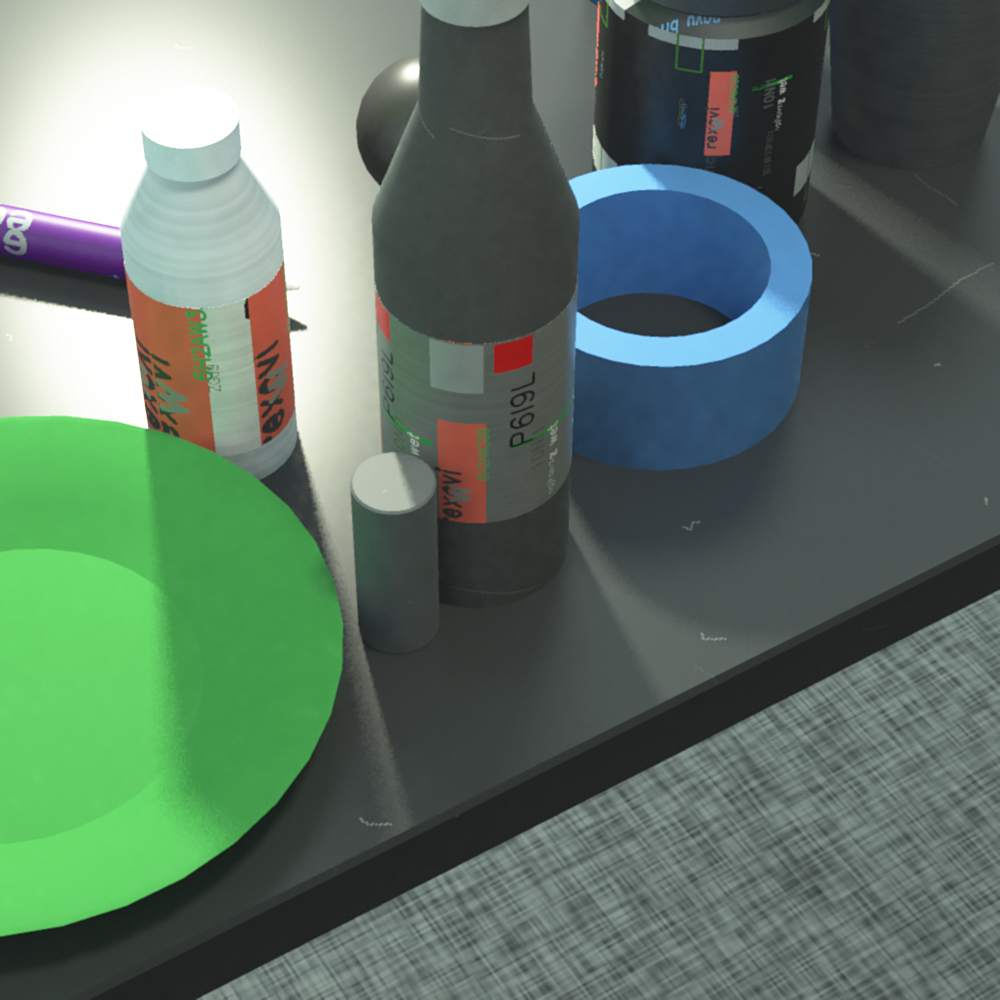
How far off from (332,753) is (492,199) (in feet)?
0.59

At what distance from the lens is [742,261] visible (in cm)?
86.8

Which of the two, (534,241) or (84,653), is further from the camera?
(84,653)

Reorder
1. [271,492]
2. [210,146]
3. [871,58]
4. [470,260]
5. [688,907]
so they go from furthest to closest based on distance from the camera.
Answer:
[688,907] → [871,58] → [271,492] → [210,146] → [470,260]

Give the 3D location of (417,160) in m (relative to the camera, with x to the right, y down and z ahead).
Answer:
(-0.023, -0.094, 0.687)

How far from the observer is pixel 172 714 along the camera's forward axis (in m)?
0.76

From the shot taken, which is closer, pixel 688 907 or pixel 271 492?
pixel 271 492

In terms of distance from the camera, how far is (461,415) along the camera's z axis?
28.86 inches

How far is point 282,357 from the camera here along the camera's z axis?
2.656ft

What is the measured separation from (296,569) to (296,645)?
29 millimetres

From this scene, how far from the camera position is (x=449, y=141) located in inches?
26.71

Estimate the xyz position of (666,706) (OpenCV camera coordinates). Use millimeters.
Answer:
(52, 64, 770)

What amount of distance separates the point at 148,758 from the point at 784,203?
31.7 cm

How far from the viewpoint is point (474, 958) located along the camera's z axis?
62.38 inches

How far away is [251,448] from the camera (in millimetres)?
822

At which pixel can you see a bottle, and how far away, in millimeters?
[209,286], 767 millimeters

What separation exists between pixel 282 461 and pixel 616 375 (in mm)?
118

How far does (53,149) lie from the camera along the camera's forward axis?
95.6 centimetres
